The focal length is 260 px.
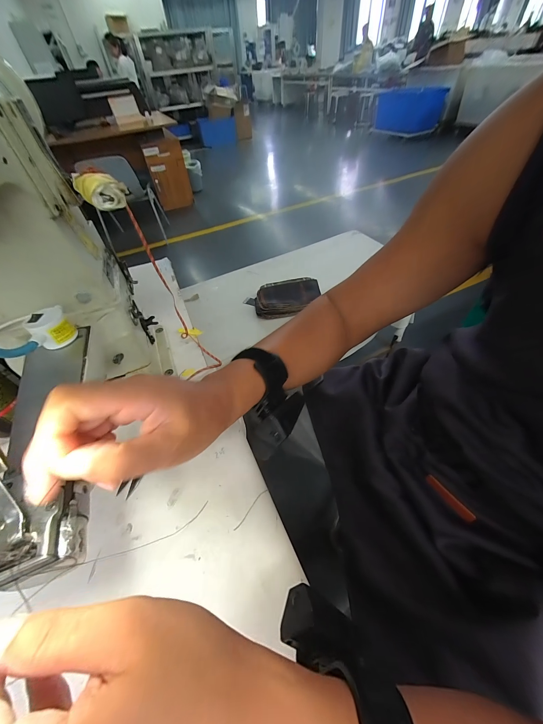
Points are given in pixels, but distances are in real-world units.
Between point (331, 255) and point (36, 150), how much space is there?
1126 millimetres

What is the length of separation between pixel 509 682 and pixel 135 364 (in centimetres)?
55.8

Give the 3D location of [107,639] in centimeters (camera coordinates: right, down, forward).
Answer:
(-7.5, 12.7, 11.9)

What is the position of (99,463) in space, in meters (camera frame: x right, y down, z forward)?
(-0.100, 0.059, 0.151)

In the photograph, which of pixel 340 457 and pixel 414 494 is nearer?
pixel 414 494

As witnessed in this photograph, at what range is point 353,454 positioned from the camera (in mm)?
475

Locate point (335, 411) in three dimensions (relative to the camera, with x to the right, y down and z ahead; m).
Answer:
(0.124, 0.097, 0.505)

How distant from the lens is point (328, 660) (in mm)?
160

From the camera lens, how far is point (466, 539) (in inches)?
13.12

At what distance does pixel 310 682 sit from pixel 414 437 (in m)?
0.346

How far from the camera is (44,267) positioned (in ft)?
0.917

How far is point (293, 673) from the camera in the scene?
0.136 meters

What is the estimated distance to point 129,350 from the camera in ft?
1.190

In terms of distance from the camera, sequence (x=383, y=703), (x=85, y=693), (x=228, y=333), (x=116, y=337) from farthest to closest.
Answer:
(x=228, y=333) → (x=116, y=337) → (x=383, y=703) → (x=85, y=693)

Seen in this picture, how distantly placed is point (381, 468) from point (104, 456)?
39.8 cm

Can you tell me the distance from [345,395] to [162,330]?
1.272ft

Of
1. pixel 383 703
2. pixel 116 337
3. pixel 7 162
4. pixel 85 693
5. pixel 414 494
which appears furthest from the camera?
pixel 414 494

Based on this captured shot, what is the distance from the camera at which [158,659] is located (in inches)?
4.54

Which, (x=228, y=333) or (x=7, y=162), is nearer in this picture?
(x=7, y=162)

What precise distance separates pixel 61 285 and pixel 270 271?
3.100 ft

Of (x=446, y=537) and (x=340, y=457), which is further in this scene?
(x=340, y=457)

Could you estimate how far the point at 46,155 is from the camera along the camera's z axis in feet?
0.856

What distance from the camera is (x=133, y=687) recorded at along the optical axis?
10.7 centimetres
